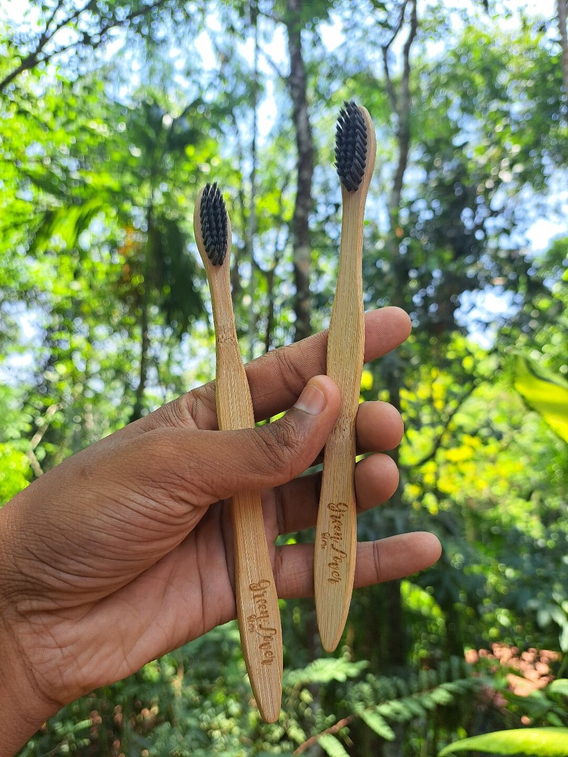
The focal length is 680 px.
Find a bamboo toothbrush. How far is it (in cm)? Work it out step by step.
Position in the image: (347, 380)
Endpoints: (328, 648), (351, 100)
Apparent size = sqrt((351 - 328)^2 + (648 - 100)^2) = 548 px
True size ≈ 18.8 cm
Distance = focal length * true size / apparent size = 680 * 18.8 / 548 = 23.3 cm
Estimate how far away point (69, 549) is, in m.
0.21
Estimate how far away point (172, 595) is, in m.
0.24
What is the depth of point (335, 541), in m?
0.23
